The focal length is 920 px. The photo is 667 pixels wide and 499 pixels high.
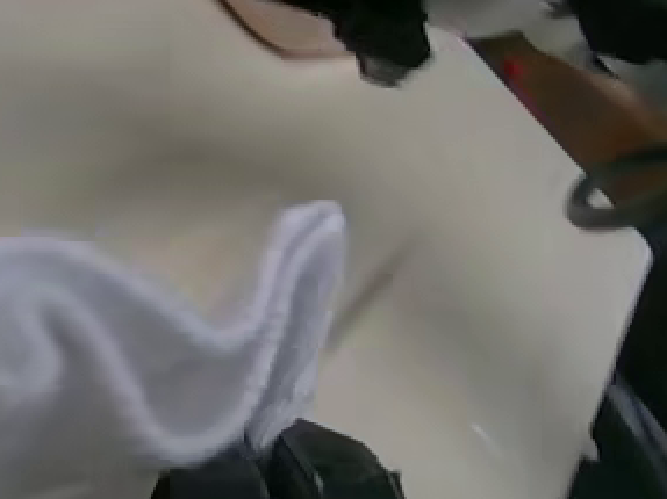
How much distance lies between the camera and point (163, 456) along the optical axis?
72mm

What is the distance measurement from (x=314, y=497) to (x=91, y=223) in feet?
0.544

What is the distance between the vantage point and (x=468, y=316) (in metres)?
0.353

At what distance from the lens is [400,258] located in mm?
343

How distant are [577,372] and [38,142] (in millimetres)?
250

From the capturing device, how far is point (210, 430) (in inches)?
2.94

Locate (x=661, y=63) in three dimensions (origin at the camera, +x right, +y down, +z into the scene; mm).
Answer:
(65, -37, 205)

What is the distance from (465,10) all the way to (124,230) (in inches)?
3.89

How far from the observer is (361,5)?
0.507ft

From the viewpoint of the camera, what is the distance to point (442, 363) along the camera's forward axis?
1.029 feet

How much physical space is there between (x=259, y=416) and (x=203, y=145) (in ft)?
0.736

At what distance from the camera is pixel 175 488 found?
0.231 feet

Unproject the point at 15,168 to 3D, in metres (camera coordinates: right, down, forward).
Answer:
(-0.078, -0.020, 0.220)

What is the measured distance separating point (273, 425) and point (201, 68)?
26.9 cm

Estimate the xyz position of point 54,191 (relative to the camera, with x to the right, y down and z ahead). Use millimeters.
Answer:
(-69, -15, 224)

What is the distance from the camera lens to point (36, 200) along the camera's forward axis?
217 millimetres

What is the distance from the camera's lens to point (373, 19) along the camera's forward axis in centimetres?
15.8
